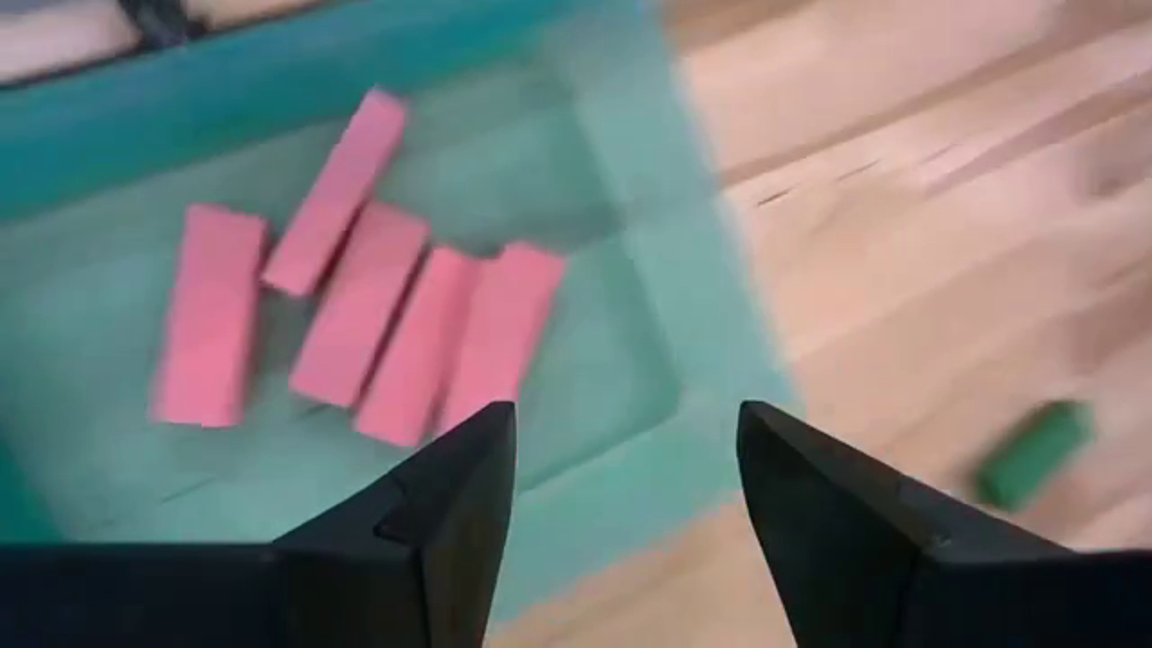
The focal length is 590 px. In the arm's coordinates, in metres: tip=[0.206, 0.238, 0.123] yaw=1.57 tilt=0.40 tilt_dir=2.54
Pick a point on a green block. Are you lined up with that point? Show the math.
Green block: pixel (1026, 461)
Spot straight below the gripper: (527, 369)
Gap right in the image ≈ 0.267 m
Gap up in the image ≈ -0.057 m
Image right, in the arm's axes = (cos(yaw), sin(yaw)) = (cos(1.57), sin(1.57)) = (0.001, 1.000)
Image up, in the arm's axes = (-sin(yaw), cos(yaw)) = (-1.000, 0.001)
Move = gap right * image right + gap up * image up = 0.267 * (0.001, 1.000) + (-0.057) * (-1.000, 0.001) = (0.057, 0.267) m
New position = tip + move = (0.206, 0.238) + (0.057, 0.267) = (0.263, 0.505) m
Length of the move = sqrt(0.057^2 + 0.267^2) = 0.273 m
Lined up (within 0.02 m)? 0.273 >= 0.02, so no
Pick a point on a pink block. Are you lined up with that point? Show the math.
Pink block: pixel (357, 159)
Spot straight below the gripper: (527, 369)
Gap right in the image ≈ -0.063 m
Gap up in the image ≈ 0.077 m
Image right, in the arm's axes = (cos(yaw), sin(yaw)) = (cos(1.57), sin(1.57)) = (0.001, 1.000)
Image up, in the arm's axes = (-sin(yaw), cos(yaw)) = (-1.000, 0.001)
Move = gap right * image right + gap up * image up = -0.063 * (0.001, 1.000) + 0.077 * (-1.000, 0.001) = (-0.077, -0.063) m
New position = tip + move = (0.206, 0.238) + (-0.077, -0.063) = (0.129, 0.175) m
Length of the move = sqrt((-0.077)^2 + (-0.063)^2) = 0.099 m
Lined up (within 0.02 m)? 0.099 >= 0.02, so no
